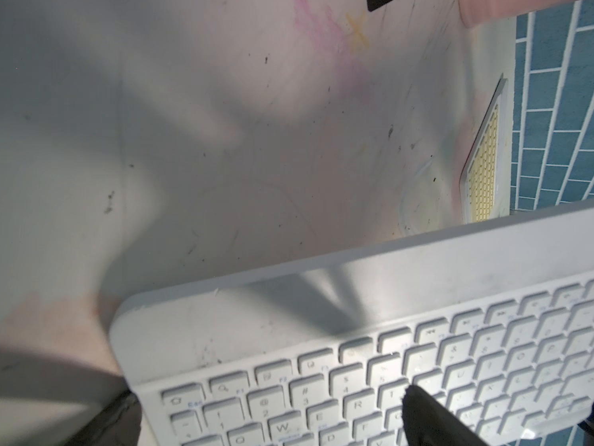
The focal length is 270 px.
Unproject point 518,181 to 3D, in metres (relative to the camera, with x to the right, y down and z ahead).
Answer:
(0.563, -0.097, 0.749)

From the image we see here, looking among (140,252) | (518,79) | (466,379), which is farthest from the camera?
(518,79)

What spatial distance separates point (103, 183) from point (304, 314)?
0.230ft

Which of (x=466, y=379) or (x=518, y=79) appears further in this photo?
(x=518, y=79)

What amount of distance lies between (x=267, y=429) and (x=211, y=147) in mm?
101

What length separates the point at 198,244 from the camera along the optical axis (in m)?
0.093

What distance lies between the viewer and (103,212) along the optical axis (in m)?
0.070

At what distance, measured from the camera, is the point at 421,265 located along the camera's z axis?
0.097 m

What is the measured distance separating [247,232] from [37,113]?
0.233 ft

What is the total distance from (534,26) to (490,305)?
47.2 centimetres

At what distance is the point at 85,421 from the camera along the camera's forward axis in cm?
7.5

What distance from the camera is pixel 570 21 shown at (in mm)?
394

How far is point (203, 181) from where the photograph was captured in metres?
0.091

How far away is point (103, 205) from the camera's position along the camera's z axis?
0.069 meters

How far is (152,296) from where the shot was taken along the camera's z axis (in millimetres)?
78

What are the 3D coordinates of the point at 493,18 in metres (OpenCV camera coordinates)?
(0.145, -0.142, 0.223)

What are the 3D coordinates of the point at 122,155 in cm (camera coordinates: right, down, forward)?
(-4.9, -1.7, 7.1)

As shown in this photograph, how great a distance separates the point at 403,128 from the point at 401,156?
0.71 inches

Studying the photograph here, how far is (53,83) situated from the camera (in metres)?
0.058

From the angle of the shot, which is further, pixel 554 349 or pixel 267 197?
pixel 554 349

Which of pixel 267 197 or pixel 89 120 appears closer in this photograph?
pixel 89 120

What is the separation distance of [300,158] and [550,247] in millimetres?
103

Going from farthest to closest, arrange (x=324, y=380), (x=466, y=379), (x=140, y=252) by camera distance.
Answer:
1. (x=466, y=379)
2. (x=324, y=380)
3. (x=140, y=252)
